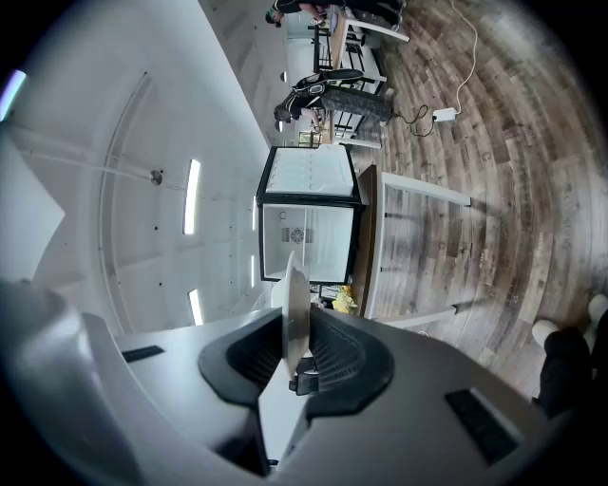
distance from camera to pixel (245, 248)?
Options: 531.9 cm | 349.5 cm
531.9 cm
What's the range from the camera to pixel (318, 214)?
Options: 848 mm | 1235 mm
848 mm
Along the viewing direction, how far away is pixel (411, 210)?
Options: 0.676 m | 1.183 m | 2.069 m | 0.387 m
1.183 m
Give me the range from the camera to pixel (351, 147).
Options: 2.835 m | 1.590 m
2.835 m
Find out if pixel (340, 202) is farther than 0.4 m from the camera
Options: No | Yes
Yes
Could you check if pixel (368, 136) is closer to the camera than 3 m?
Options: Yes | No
Yes
